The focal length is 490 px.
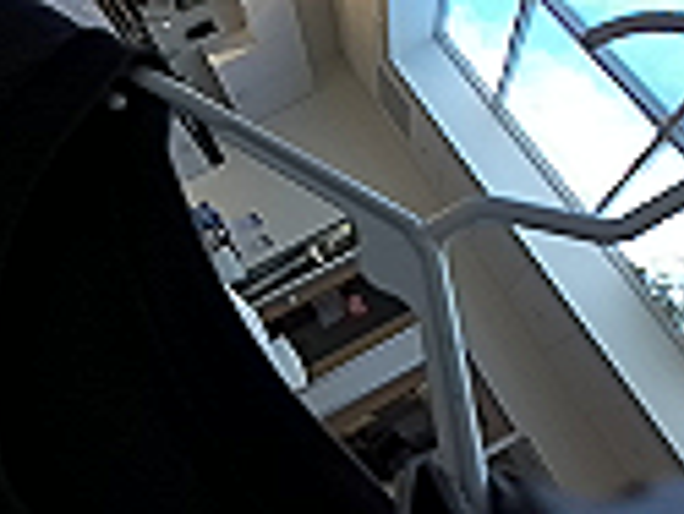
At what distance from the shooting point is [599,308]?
11.347 feet

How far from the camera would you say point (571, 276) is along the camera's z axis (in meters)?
3.552

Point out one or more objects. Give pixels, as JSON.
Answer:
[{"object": "black T-shirt", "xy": [51, 287]}]

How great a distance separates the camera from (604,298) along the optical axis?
11.428 feet

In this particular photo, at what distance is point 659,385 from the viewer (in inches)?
128.39

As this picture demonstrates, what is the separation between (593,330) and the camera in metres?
3.411

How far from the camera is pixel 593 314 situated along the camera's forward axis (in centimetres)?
345.0
